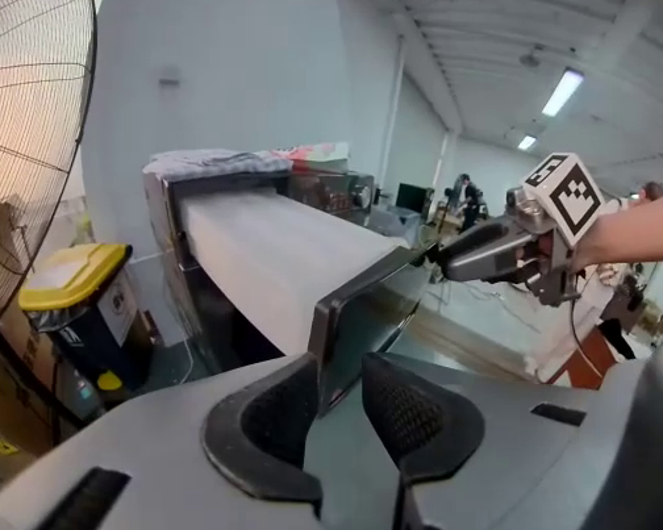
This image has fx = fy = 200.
In the comparison between the spot at pixel column 312, row 186 and the spot at pixel column 424, row 90, the closer to the camera is the spot at pixel column 312, row 186.
The camera sees the spot at pixel column 429, row 121 at a depth of 10.0 ft.
The spot at pixel column 446, row 267 sits 0.7 ft from the camera.
Between the spot at pixel column 259, row 130 and the spot at pixel column 417, row 133, the object deeper in the scene is the spot at pixel column 417, row 133.
The spot at pixel column 491, row 174 lies at roughly 12.4 ft from the camera.
distance from the spot at pixel column 491, row 174 to the spot at pixel column 446, row 267 is roughly 18.4 ft
